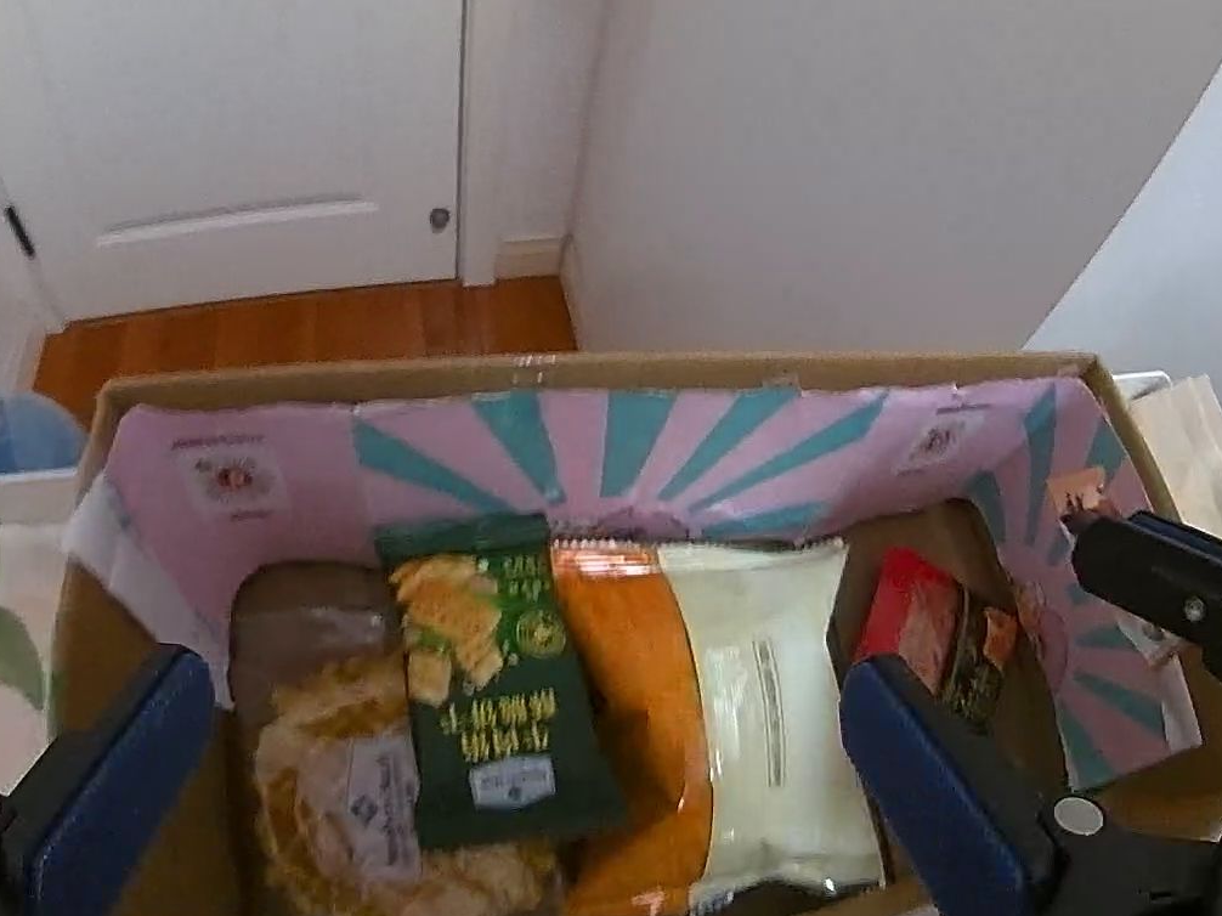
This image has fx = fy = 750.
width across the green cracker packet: 4.6 cm.
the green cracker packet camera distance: 18.6 cm.
